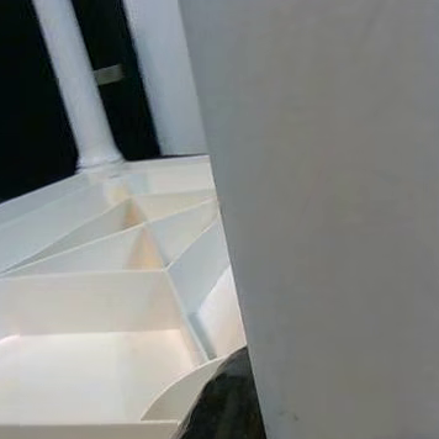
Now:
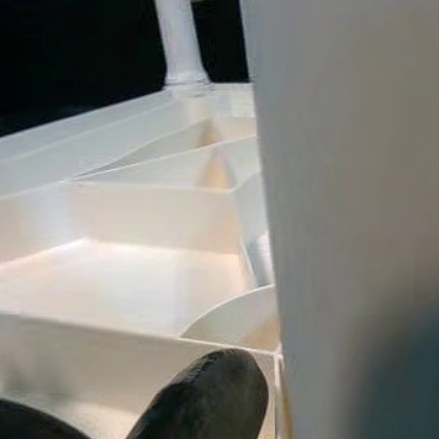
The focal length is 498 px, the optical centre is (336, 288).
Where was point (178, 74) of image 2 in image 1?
[91, 157]
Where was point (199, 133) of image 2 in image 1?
[121, 215]
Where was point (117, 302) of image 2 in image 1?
[60, 397]
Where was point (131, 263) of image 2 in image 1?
[69, 354]
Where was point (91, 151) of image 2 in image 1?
[9, 244]
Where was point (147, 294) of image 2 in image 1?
[91, 383]
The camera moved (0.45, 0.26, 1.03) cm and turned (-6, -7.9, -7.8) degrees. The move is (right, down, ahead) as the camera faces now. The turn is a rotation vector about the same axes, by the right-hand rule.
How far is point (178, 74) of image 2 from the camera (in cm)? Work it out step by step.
Match in image 1: (91, 157)
Lens distortion: small
Corrected for the turn = (91, 157) rotated by (6, 7.9, 7.8) degrees = (187, 81)
Disparity in x = 187 - 178 = 9 px, too small to triangulate
Estimated depth ~ 43.1 cm
